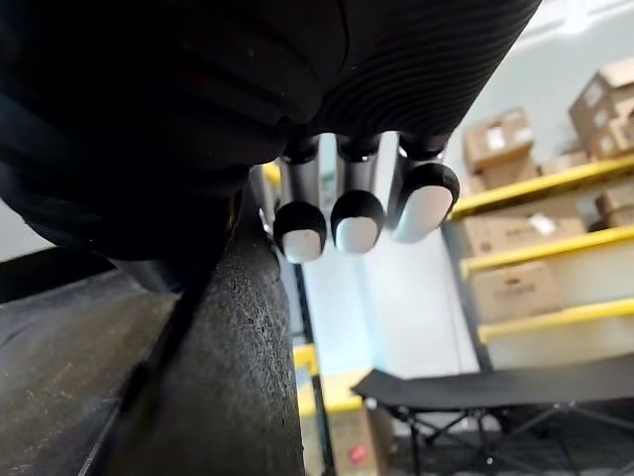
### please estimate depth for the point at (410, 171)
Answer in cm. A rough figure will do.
That's 11 centimeters.

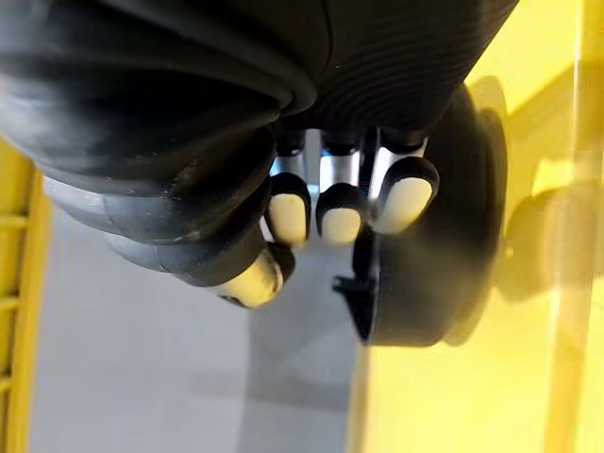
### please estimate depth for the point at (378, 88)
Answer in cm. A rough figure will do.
That's 7 centimeters.

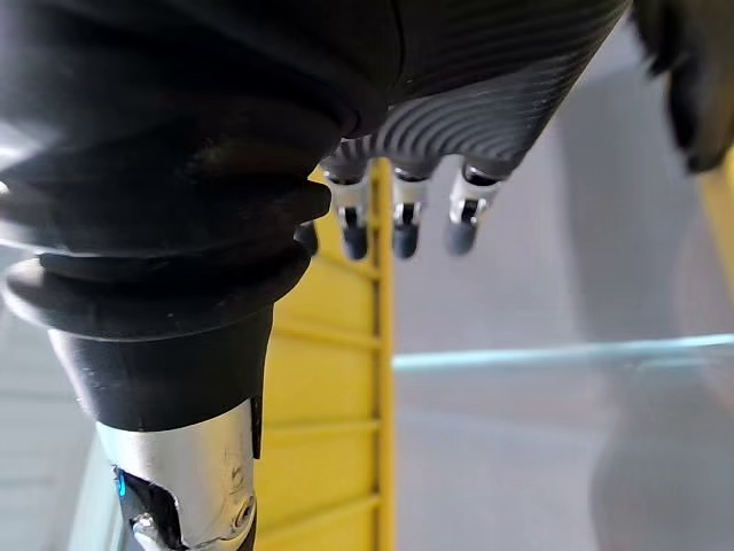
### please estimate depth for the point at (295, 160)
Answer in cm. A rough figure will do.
That's 6 centimeters.

